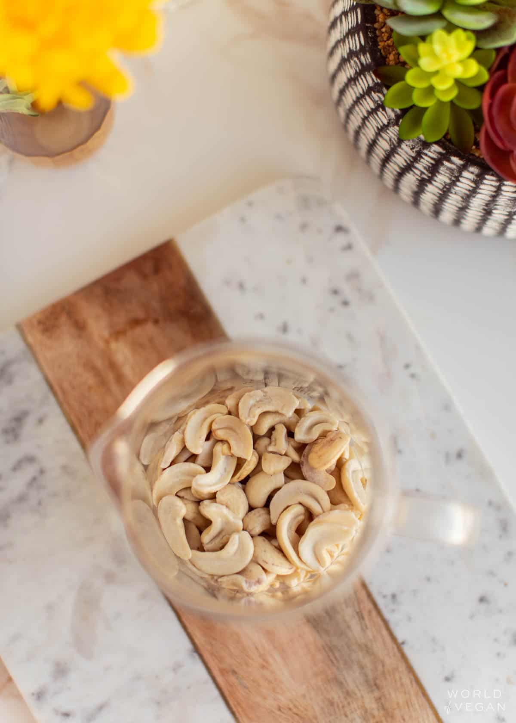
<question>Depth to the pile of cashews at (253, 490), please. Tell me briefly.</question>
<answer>In camera coordinates, the pile of cashews at (253, 490) has a depth of 41.1 cm.</answer>
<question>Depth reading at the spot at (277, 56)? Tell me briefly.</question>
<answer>The spot at (277, 56) is at a depth of 48.5 cm.</answer>
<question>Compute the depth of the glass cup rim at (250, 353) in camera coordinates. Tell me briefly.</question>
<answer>The glass cup rim at (250, 353) is at a depth of 42.1 cm.</answer>
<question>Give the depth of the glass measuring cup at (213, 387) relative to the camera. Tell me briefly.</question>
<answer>Looking through the camera, the glass measuring cup at (213, 387) is about 43.9 cm away.</answer>
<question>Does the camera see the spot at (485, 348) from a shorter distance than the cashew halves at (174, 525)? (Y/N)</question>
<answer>N.</answer>
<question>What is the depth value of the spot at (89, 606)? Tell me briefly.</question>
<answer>Measured from the camera, the spot at (89, 606) is 44.8 cm away.</answer>
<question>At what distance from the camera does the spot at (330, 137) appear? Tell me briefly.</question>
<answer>Measured from the camera, the spot at (330, 137) is 48.2 cm away.</answer>
